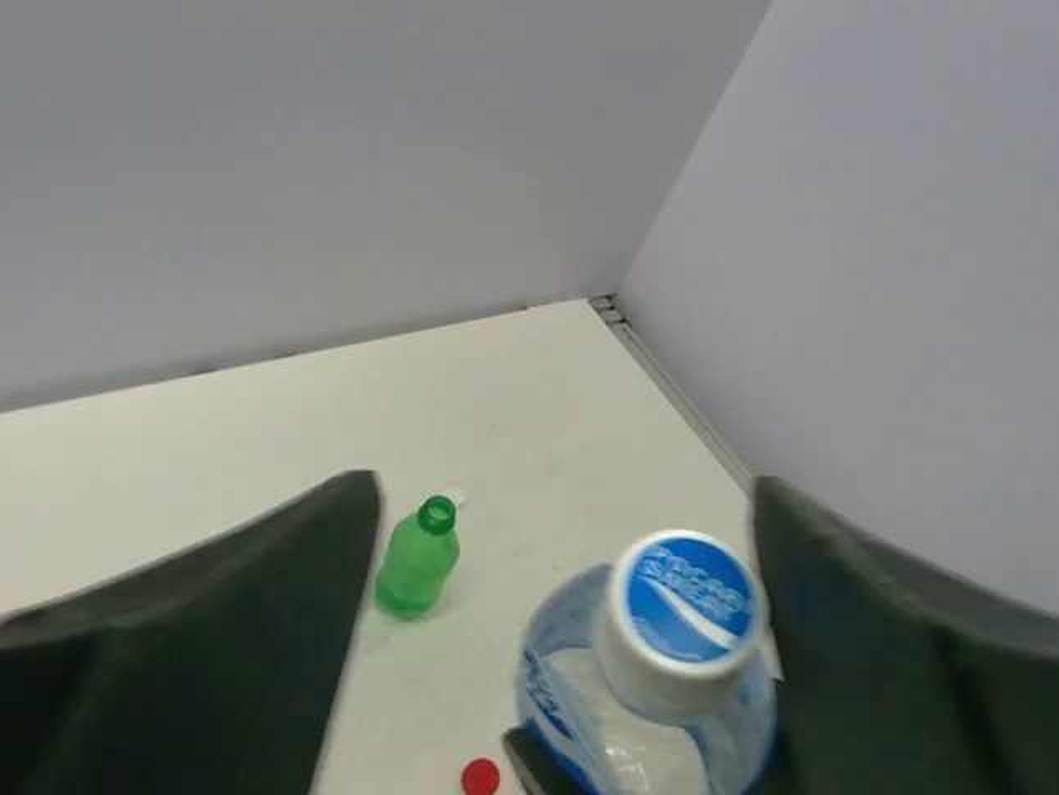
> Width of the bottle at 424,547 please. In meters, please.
0.057
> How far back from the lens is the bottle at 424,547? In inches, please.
23.4
